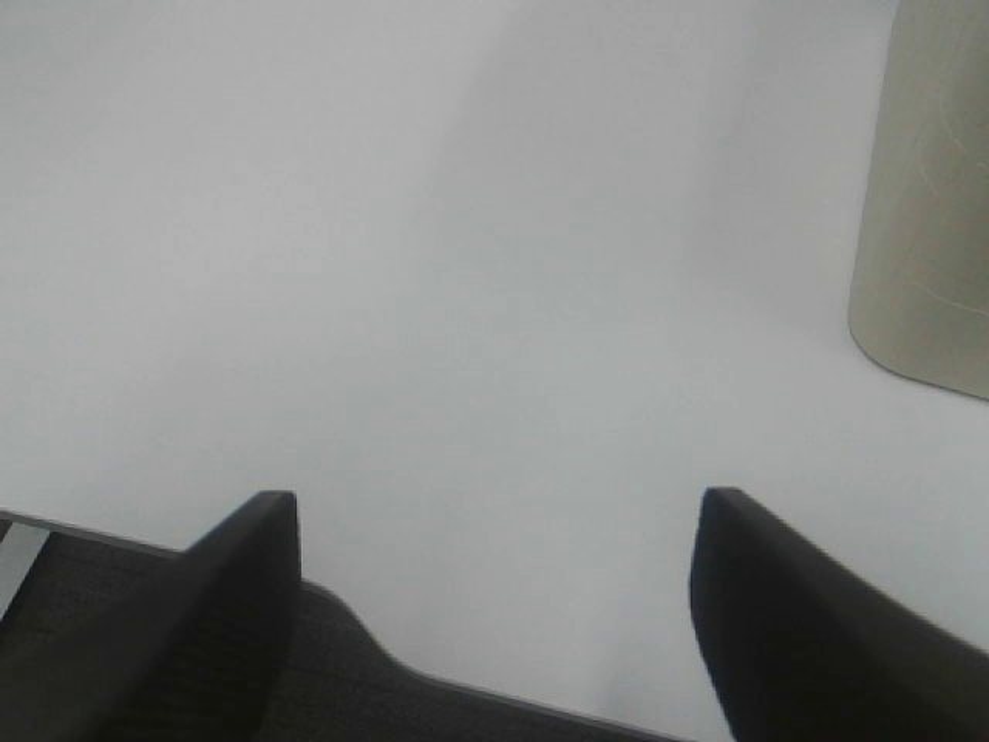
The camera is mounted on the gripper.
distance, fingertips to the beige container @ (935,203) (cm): 25.2
